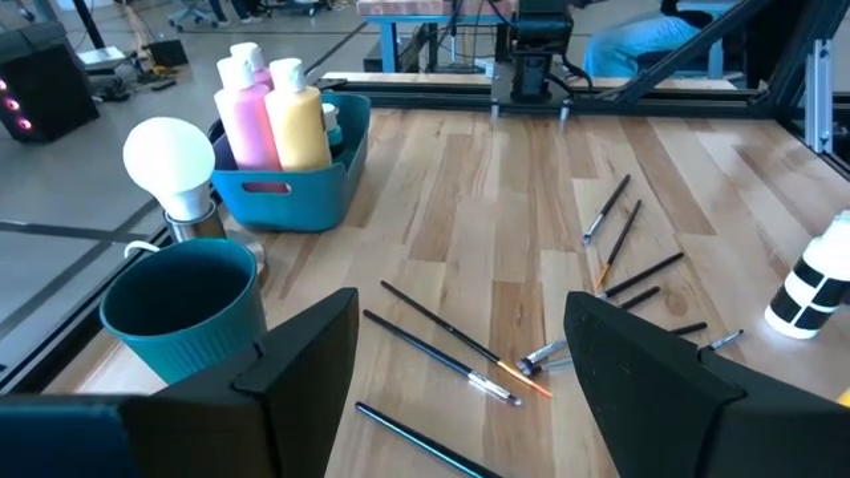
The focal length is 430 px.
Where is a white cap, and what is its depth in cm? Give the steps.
Location: (287, 68)
Edges: (287, 59), (287, 92)
Apparent span = 92 - 59 = 33 px
Actual span ~ 2.8 cm
Depth = focal length * actual span / apparent span = 430 * 2.8 / 33 = 36.5 cm
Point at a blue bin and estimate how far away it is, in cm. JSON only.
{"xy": [306, 210], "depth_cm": 42.5}
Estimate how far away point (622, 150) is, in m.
0.576
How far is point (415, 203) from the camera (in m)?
0.489
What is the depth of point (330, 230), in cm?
45.3
